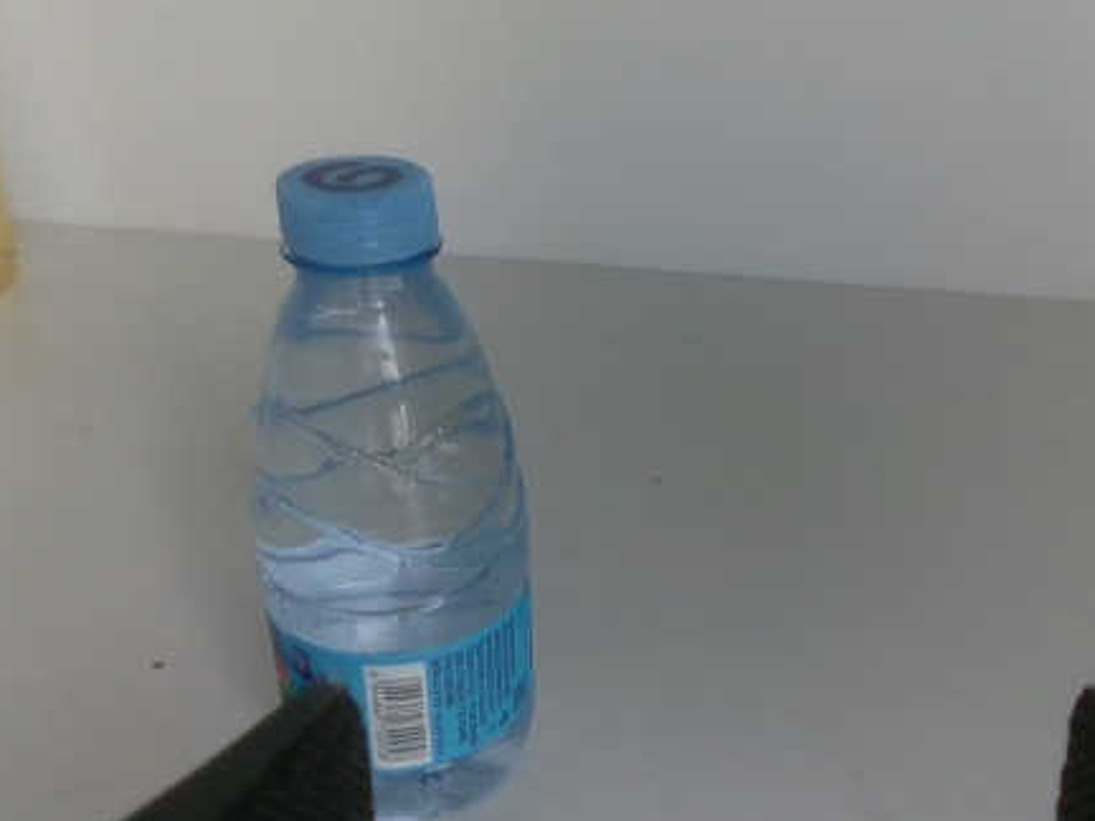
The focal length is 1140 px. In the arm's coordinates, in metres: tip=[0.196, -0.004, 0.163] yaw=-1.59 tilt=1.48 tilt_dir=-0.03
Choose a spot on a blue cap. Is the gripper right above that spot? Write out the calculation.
Blue cap: pixel (353, 201)
Where the gripper would land: below the image
Offset right in the image ≈ -0.064 m
Offset up in the image ≈ 0.124 m
Image right, in the arm's axes = (cos(yaw), sin(yaw)) = (cos(-1.59), sin(-1.59)) = (-0.019, -1.000)
Image up, in the arm's axes = (-sin(yaw), cos(yaw)) = (1.000, -0.019)
Move = offset right × image right + offset up × image up = -0.064 × (-0.019, -1.000) + 0.124 × (1.000, -0.019) = (0.125, 0.062) m
New position = tip + move = (0.196, -0.004) + (0.125, 0.062) = (0.321, 0.058) m
Length of the move = √(0.125² + 0.062²) = 0.140 m
Lined up (within 0.02 m)? 0.140 ≥ 0.02, so no
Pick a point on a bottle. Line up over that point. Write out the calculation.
Bottle: pixel (389, 492)
Where the gripper would land: below the image
Offset right in the image ≈ -0.062 m
Offset up in the image ≈ 0.125 m
Image right, in the arm's axes = (cos(yaw), sin(yaw)) = (cos(-1.59), sin(-1.59)) = (-0.019, -1.000)
Image up, in the arm's axes = (-sin(yaw), cos(yaw)) = (1.000, -0.019)
Move = offset right × image right + offset up × image up = -0.062 × (-0.019, -1.000) + 0.125 × (1.000, -0.019) = (0.126, 0.060) m
New position = tip + move = (0.196, -0.004) + (0.126, 0.060) = (0.322, 0.056) m
Length of the move = √(0.126² + 0.060²) = 0.140 m
Lined up before the move (within 0.02 m)? 0.140 ≥ 0.02, so no
